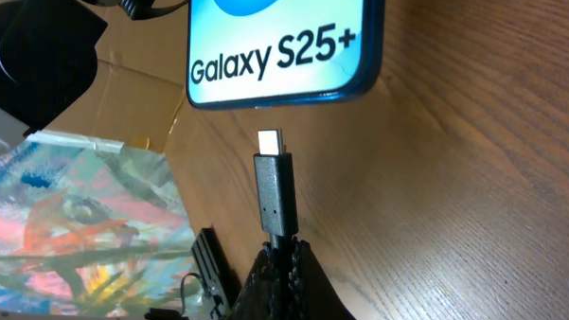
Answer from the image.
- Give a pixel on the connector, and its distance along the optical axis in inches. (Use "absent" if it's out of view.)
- (276, 193), 3 inches
